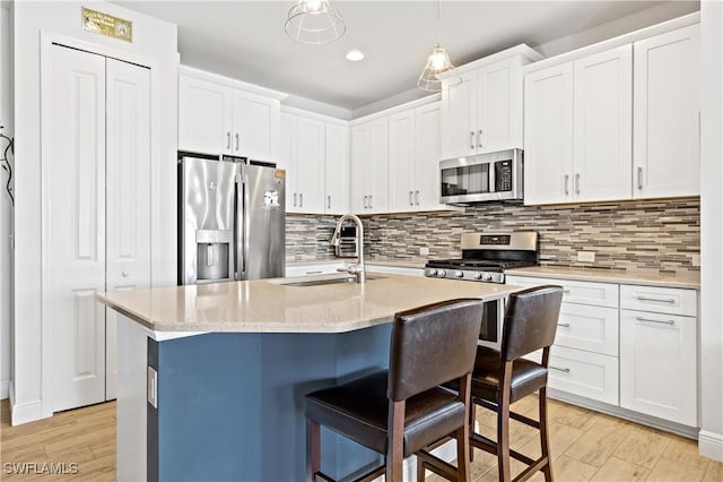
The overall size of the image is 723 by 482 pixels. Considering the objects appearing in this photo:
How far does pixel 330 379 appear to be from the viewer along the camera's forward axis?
1.68 m

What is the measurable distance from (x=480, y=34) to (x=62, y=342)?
3.68 m

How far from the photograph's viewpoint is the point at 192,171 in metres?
3.29

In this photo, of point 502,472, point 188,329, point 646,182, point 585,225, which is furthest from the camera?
point 585,225

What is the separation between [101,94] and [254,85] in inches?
57.3

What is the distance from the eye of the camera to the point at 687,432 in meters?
2.41

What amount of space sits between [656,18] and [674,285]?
75.0 inches

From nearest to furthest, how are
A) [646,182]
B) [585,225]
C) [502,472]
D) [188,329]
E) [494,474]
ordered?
[188,329]
[502,472]
[494,474]
[646,182]
[585,225]

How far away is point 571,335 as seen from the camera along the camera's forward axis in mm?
2855

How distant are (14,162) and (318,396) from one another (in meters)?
2.67

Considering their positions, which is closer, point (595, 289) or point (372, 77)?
point (595, 289)

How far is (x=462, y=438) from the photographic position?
150 cm

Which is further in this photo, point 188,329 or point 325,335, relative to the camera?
point 325,335

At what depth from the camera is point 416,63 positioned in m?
3.89

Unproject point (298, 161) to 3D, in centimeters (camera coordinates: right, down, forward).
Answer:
(-66, -84, 448)

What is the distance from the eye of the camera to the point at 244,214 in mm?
3541

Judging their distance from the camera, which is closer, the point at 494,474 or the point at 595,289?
the point at 494,474

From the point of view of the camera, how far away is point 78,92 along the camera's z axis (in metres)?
2.79

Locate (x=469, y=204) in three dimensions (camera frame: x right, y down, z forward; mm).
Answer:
(982, -334, 3877)

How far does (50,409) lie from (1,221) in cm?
135

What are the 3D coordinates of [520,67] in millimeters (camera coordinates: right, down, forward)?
(1245, -1360, 3342)

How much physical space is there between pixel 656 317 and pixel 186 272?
3.16m

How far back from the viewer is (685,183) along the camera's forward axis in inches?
102
